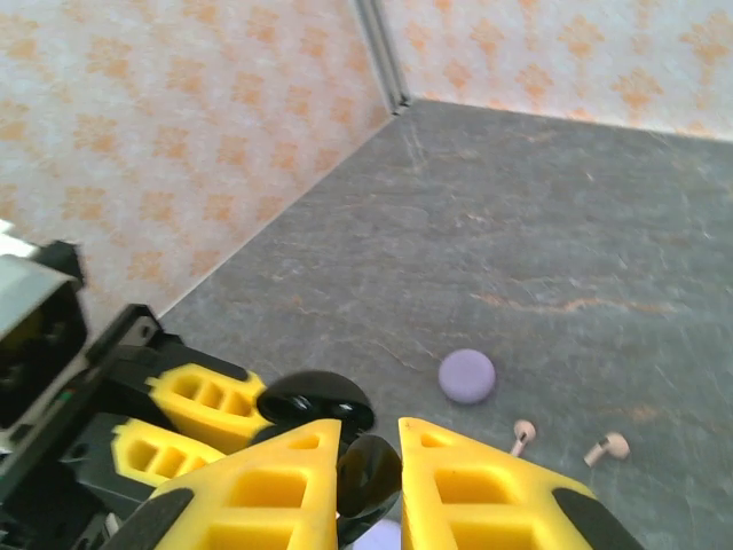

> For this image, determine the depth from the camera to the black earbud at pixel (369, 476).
9.0cm
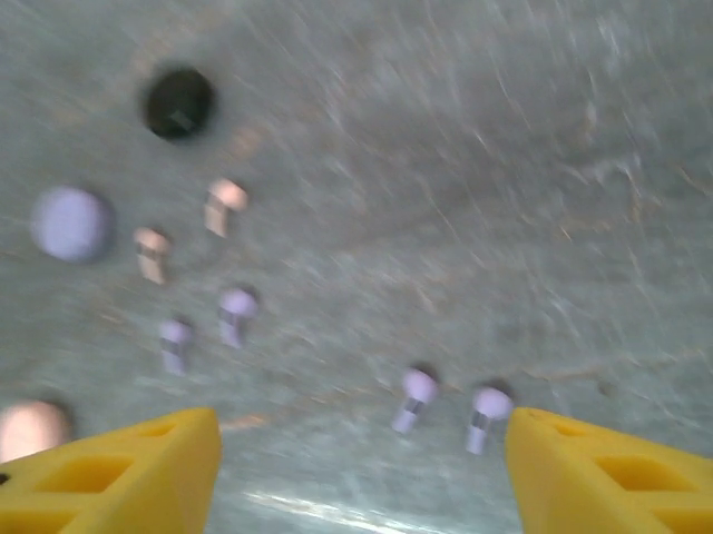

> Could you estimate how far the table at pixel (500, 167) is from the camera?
22.3cm
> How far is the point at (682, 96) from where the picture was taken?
20.1cm
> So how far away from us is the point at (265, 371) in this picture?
25.0cm
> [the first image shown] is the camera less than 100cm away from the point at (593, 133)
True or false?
true
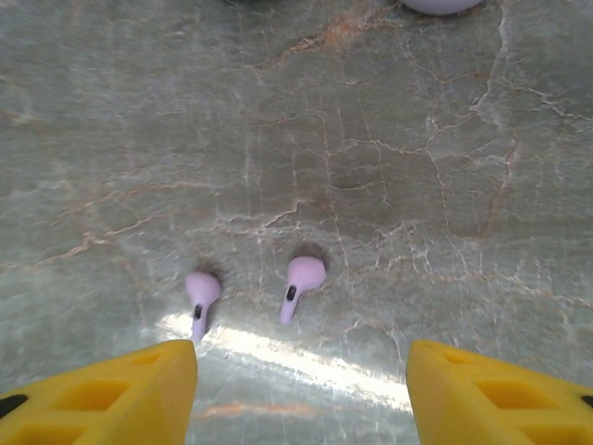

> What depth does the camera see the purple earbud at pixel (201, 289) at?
15.8cm
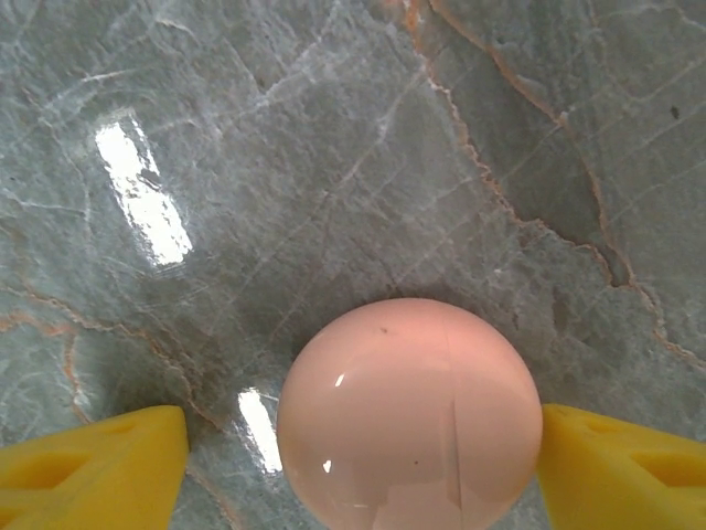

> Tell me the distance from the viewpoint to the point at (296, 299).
8.7cm
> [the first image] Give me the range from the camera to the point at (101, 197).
60.6cm
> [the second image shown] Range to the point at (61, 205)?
29.2cm
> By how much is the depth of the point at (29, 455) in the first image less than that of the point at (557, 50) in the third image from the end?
6.4cm
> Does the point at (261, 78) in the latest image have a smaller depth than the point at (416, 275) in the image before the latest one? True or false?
true
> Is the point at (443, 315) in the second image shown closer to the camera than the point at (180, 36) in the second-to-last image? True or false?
false
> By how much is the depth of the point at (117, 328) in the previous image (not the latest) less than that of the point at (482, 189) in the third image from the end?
4.5cm
